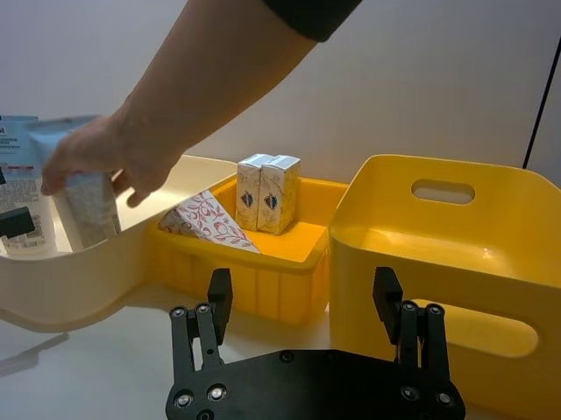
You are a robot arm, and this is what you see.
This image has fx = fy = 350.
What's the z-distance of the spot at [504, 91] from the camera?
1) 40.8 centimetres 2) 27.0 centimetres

1)

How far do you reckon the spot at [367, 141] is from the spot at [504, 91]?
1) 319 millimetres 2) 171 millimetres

2)

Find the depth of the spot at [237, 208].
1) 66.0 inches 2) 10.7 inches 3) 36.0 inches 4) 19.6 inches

4)

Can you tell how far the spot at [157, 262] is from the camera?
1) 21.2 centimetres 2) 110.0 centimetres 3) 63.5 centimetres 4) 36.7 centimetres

4)

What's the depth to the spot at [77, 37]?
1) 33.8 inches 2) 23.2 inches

2)

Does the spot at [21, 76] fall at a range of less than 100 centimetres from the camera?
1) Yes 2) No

1)

